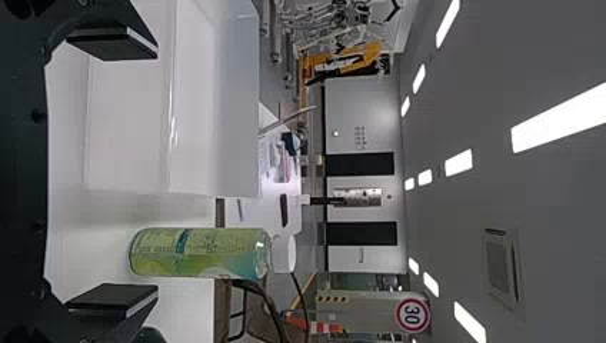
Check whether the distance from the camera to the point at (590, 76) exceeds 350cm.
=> No
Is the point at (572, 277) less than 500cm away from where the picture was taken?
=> Yes
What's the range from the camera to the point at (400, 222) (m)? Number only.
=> 9.460
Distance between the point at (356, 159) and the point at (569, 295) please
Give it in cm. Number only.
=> 762.5
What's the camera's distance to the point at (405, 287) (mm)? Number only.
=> 9269
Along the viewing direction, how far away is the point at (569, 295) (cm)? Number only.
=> 237.9
